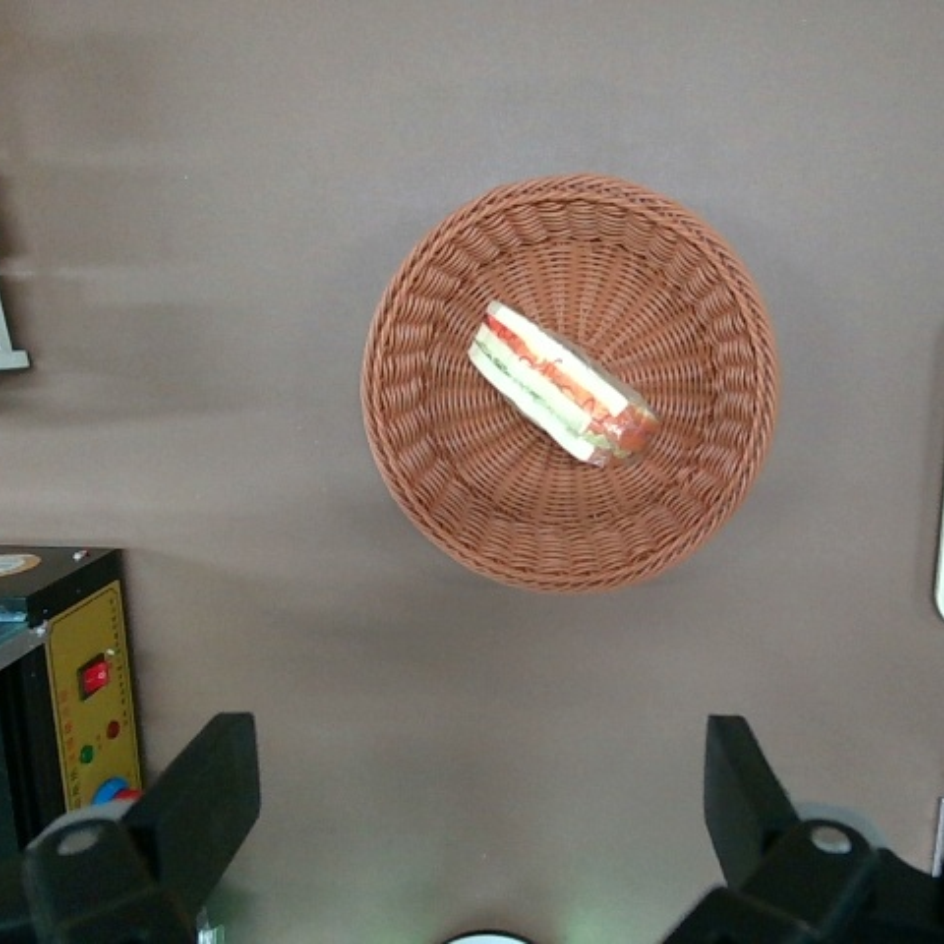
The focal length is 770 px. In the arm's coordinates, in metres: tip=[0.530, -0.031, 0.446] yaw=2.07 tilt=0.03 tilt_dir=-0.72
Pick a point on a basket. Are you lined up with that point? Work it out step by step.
Basket: pixel (441, 492)
Going straight down, the gripper lands at: (539, 452)
Gap right in the picture ≈ -0.074 m
Gap up in the picture ≈ -0.028 m
Picture right, in the arm's axes = (cos(yaw), sin(yaw)) = (cos(2.07), sin(2.07)) = (-0.479, 0.878)
Picture up, in the arm's axes = (-sin(yaw), cos(yaw)) = (-0.878, -0.479)
Move = gap right * picture right + gap up * picture up = -0.074 * (-0.479, 0.878) + (-0.028) * (-0.878, -0.479) = (0.060, -0.052) m
New position = tip + move = (0.530, -0.031) + (0.060, -0.052) = (0.590, -0.083) m
Distance to move = sqrt(0.060^2 + (-0.052)^2) = 0.079 m
Lined up (within 0.02 m)? 0.079 >= 0.02, so no
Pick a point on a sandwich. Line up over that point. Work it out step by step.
Sandwich: pixel (559, 382)
Going straight down, the gripper lands at: (539, 452)
Gap right in the picture ≈ 0.015 m
Gap up in the picture ≈ 0.058 m
Picture right, in the arm's axes = (cos(yaw), sin(yaw)) = (cos(2.07), sin(2.07)) = (-0.479, 0.878)
Picture up, in the arm's axes = (-sin(yaw), cos(yaw)) = (-0.878, -0.479)
Move = gap right * picture right + gap up * picture up = 0.015 * (-0.479, 0.878) + 0.058 * (-0.878, -0.479) = (-0.058, -0.015) m
New position = tip + move = (0.530, -0.031) + (-0.058, -0.015) = (0.472, -0.046) m
Distance to move = sqrt((-0.058)^2 + (-0.015)^2) = 0.060 m
Lined up to begin with (within 0.02 m)? 0.060 >= 0.02, so no
